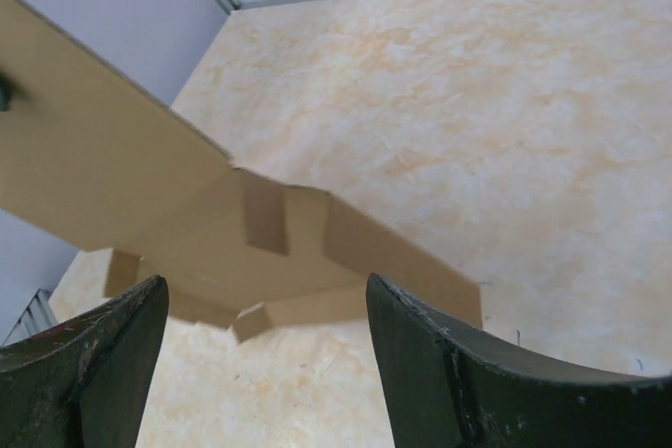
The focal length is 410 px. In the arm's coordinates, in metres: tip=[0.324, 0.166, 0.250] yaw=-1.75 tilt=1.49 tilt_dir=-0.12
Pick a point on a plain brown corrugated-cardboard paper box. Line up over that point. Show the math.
Plain brown corrugated-cardboard paper box: at (86, 161)
Spot straight below the gripper: (443, 396)
Gap right in the image: about -0.091 m
Gap up in the image: about 0.080 m
Image right, in the arm's axes = (cos(yaw), sin(yaw)) = (cos(-1.75), sin(-1.75)) = (-0.178, -0.984)
Image up, in the arm's axes = (-sin(yaw), cos(yaw)) = (0.984, -0.178)
Move = gap right * image right + gap up * image up = -0.091 * (-0.178, -0.984) + 0.080 * (0.984, -0.178) = (0.095, 0.075) m
Goal = tip + move = (0.324, 0.166) + (0.095, 0.075) = (0.419, 0.241) m
Distance to move = sqrt(0.095^2 + 0.075^2) = 0.121 m
Lined up already (within 0.02 m)? 0.121 >= 0.02, so no
